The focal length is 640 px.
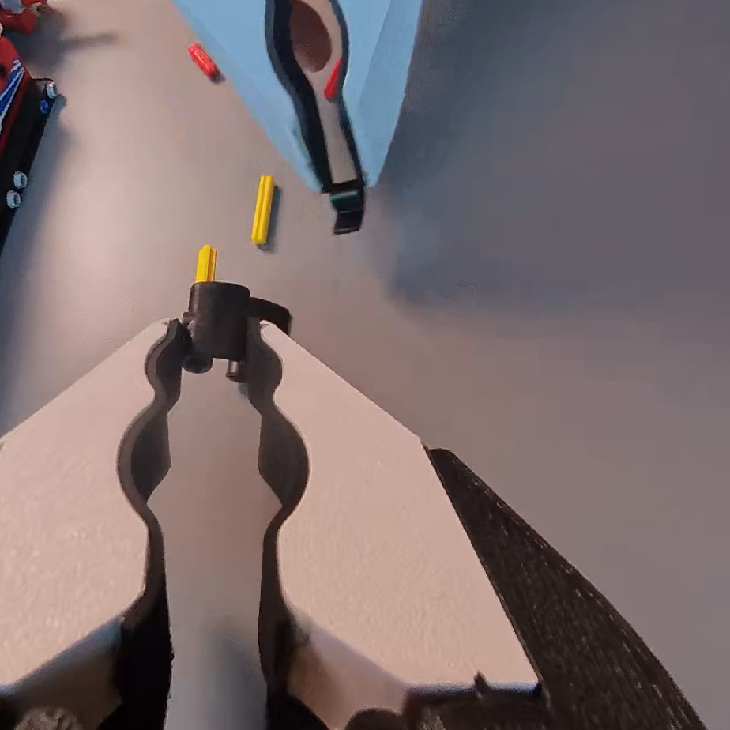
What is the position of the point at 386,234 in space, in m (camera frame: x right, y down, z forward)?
(0.004, -0.038, 0.198)

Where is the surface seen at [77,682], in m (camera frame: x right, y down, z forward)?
(-0.030, 0.033, 0.060)

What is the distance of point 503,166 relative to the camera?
206 millimetres

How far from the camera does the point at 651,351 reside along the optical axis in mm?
184

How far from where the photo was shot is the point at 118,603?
6.6 centimetres

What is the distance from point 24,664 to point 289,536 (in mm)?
34

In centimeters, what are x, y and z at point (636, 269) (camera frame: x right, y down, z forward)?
(6.8, -2.5, 19.3)

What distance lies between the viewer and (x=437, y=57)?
22.3 cm

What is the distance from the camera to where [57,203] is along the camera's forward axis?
20.3 cm

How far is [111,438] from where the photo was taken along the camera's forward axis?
0.090 meters

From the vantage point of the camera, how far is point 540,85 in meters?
0.217

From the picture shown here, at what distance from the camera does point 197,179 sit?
0.206 meters

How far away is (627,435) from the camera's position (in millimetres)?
175

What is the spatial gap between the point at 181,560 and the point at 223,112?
14.9 centimetres
